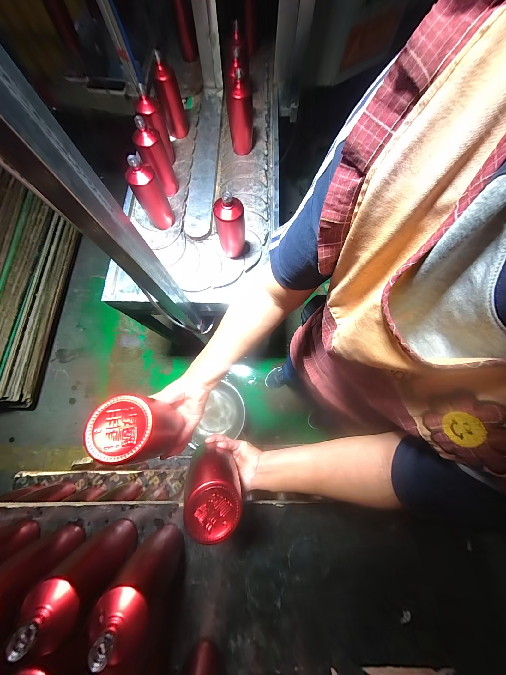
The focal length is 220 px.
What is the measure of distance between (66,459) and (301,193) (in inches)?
84.31

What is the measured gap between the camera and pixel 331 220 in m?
0.189

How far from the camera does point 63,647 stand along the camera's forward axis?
28.7 cm

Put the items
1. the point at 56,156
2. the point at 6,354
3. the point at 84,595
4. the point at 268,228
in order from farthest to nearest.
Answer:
the point at 6,354 > the point at 268,228 > the point at 84,595 > the point at 56,156

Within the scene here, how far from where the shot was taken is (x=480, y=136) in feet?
0.394

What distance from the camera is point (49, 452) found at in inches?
46.06

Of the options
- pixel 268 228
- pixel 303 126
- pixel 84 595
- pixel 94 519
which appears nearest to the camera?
pixel 84 595

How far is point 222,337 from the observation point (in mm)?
394

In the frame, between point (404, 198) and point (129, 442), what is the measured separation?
13.14 inches

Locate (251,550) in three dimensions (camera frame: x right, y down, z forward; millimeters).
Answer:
(-3, 435, 445)

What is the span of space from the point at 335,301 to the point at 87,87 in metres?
1.477

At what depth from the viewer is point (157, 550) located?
0.396 metres

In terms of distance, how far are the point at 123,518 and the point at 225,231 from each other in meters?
0.753

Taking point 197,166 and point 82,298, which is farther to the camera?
point 82,298

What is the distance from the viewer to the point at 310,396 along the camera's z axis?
122.5 centimetres

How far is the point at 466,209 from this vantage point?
0.130 m

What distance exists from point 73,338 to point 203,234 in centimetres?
115.1

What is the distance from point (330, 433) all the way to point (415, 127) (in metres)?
1.228

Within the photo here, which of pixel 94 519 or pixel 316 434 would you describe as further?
pixel 316 434

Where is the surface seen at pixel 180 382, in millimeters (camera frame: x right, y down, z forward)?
(-130, 81, 390)

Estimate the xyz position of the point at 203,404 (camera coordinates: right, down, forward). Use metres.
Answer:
(-0.090, 0.121, 0.394)

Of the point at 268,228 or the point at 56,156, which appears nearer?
the point at 56,156

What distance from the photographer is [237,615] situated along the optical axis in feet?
1.376
